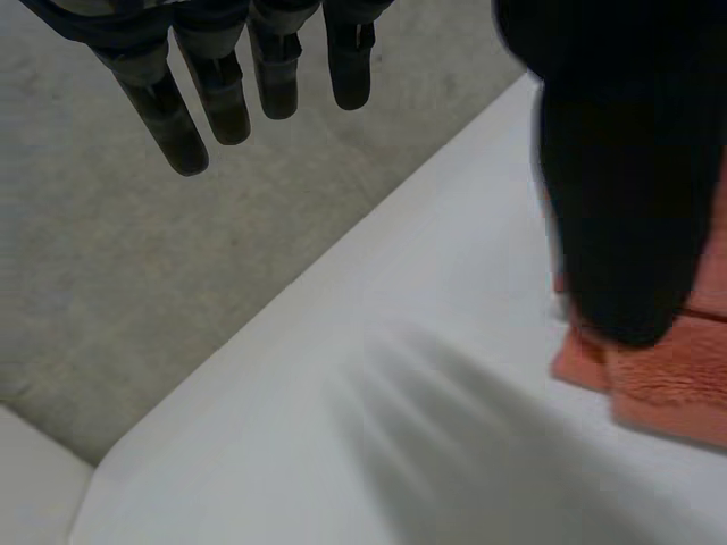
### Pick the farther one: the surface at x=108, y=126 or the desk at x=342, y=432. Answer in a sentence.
The surface at x=108, y=126 is more distant.

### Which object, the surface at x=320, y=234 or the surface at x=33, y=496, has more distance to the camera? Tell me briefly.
the surface at x=320, y=234

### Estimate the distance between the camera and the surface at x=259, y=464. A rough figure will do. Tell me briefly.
Roughly 34cm.

